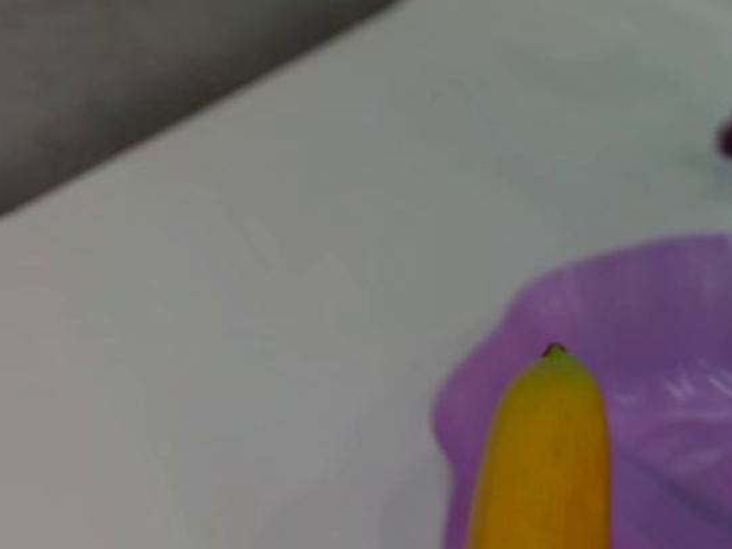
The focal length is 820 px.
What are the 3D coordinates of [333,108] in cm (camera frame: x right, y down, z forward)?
(-2.2, -10.8, 53.7)

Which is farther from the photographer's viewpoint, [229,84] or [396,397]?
[229,84]

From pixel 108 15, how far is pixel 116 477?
11.28 inches

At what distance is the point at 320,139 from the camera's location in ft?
1.700

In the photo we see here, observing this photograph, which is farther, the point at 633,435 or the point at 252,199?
the point at 252,199

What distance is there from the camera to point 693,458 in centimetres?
35.2

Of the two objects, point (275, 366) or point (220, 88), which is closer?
point (275, 366)

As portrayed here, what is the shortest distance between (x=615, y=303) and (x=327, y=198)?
18.0 cm

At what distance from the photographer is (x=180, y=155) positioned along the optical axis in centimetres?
52.7

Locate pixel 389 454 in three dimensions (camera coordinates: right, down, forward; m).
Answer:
(0.011, 0.082, 0.372)

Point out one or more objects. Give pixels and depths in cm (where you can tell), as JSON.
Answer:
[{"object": "purple plate", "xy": [711, 359], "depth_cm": 37.1}, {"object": "banana", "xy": [542, 494]}]

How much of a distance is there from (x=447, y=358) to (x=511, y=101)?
19.4 centimetres

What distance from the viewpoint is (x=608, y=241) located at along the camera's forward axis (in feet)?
1.404

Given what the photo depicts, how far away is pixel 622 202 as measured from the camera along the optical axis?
17.51 inches

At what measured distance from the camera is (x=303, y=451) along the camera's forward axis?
0.382 meters

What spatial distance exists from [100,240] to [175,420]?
0.141 meters

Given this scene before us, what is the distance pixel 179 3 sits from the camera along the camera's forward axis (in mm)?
531

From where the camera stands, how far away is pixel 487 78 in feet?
1.741
